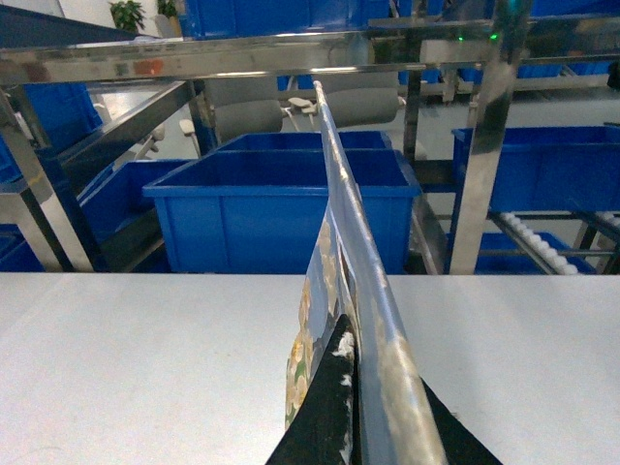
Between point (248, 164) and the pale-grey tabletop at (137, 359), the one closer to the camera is the pale-grey tabletop at (137, 359).
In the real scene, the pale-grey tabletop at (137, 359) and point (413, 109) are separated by 40 inches, point to point.
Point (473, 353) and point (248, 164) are 28 inches apart.
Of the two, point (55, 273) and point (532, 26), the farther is point (55, 273).
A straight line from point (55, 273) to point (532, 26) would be 31 inches long.
